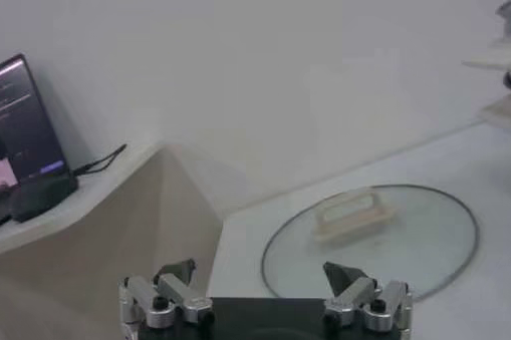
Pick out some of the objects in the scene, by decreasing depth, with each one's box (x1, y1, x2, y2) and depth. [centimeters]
black cable: [73, 143, 126, 177], 65.5 cm
glass pot lid: [261, 185, 479, 300], 40.1 cm

